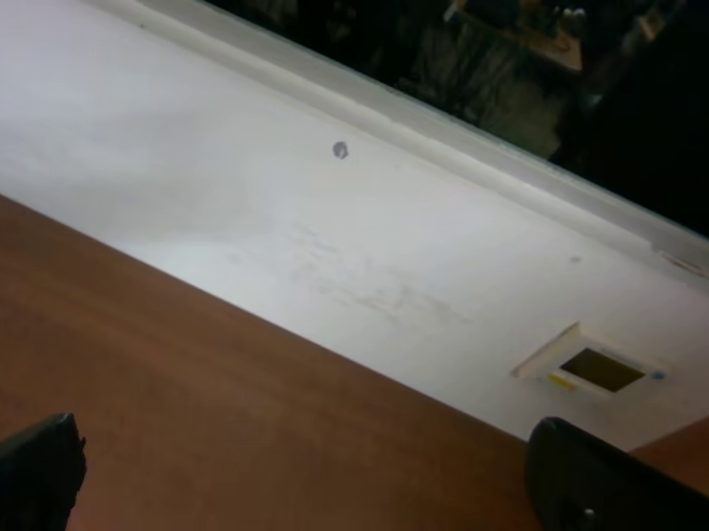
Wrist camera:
Pixel (415, 36) sits 18.5 in from the camera.
Between pixel (560, 74) and pixel (502, 466), the more distant from the lens is pixel (502, 466).
The distance from pixel (9, 115) to pixel (538, 151) is 25.6 in.
From where the picture was taken, pixel (76, 341) is about 23.6 in away.
